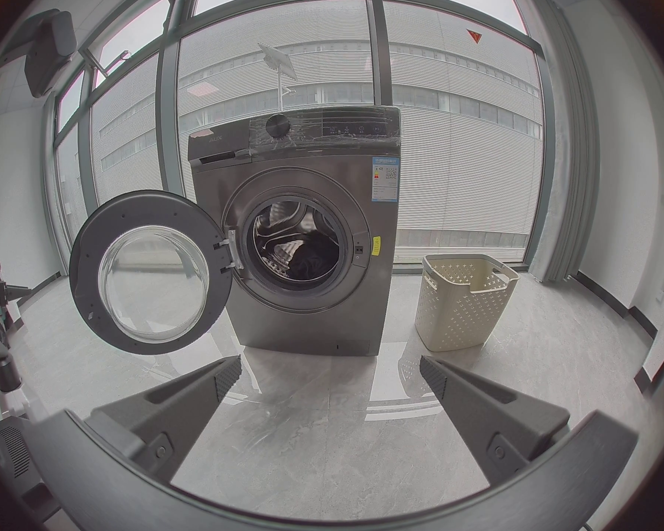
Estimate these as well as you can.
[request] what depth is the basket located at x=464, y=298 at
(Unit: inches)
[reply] About 23.1 in.
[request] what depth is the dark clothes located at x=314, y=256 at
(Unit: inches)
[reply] About 25.6 in.
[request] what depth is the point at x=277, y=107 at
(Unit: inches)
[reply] About 37.5 in.
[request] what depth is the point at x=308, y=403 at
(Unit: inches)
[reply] About 21.9 in.
